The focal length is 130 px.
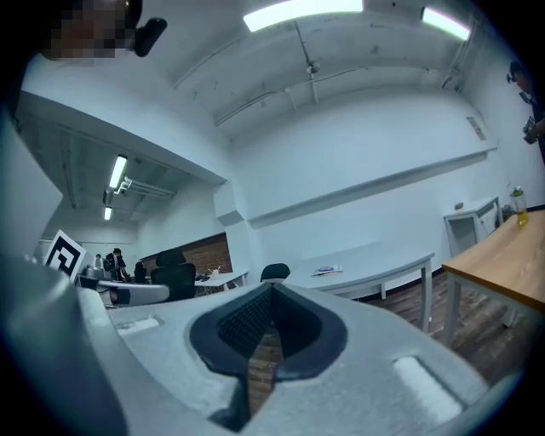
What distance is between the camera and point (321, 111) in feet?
5.14

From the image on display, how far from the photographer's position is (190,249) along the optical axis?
2.50 m

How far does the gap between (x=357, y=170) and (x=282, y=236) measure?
1280 mm

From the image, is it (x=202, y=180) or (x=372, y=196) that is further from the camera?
(x=202, y=180)

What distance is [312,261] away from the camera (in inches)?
54.60

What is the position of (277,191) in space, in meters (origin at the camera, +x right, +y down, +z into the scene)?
(0.041, -0.369, 1.693)

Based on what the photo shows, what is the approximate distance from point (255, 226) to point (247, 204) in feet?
1.17

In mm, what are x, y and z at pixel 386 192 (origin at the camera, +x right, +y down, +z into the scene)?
(1403, -335, 1292)

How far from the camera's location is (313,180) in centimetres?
152.5

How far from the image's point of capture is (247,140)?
1996mm

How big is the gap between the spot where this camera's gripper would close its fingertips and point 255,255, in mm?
1734

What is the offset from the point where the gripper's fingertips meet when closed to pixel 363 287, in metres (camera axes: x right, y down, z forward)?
(0.496, 0.325, 0.467)

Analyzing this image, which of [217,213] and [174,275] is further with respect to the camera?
[217,213]

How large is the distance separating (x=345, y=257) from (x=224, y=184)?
1842 mm

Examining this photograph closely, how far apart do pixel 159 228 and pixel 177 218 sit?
110.0 centimetres

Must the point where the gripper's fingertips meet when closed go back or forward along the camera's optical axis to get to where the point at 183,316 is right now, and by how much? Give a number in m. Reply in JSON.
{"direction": "back", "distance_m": 0.057}

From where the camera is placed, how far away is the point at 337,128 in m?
1.46

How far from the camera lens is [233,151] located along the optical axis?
6.820 feet

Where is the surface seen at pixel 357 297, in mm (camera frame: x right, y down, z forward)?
(1064, 1012, 1324)

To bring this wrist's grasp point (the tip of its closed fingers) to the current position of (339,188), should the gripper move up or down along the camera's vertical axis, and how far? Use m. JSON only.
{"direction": "up", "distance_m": 0.408}

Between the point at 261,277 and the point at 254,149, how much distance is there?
1923mm

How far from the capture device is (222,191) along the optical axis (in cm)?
183.9

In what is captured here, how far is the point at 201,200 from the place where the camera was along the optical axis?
2.32 metres

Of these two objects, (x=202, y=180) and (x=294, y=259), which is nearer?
(x=294, y=259)

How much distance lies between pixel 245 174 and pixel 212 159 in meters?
0.54

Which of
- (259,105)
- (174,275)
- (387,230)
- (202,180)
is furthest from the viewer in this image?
(202,180)

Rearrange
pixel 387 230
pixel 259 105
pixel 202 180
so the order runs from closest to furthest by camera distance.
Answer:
pixel 387 230 → pixel 259 105 → pixel 202 180
